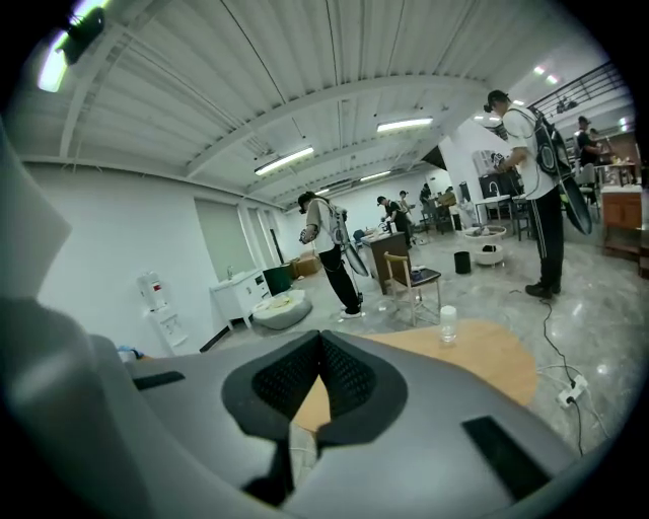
### How far is the spot at pixel (431, 134) from the spot at pixel (212, 282)? [meters] Roughly is fine.
approximately 6.0 m

### Please report the distance between the lens and the spot at pixel (392, 169). [meters] Roughly is fine.
approximately 4.4 m

### Which sits further from the lens, the spot at pixel (330, 246) or the spot at pixel (431, 134)?
the spot at pixel (431, 134)

### At what distance from the camera does the spot at pixel (221, 345) appear? [meters] Roughly is fine.
approximately 1.8 m

### how far away is the spot at pixel (212, 282) from the camera in this shot
[meters] Roughly is fine.
approximately 2.2 m

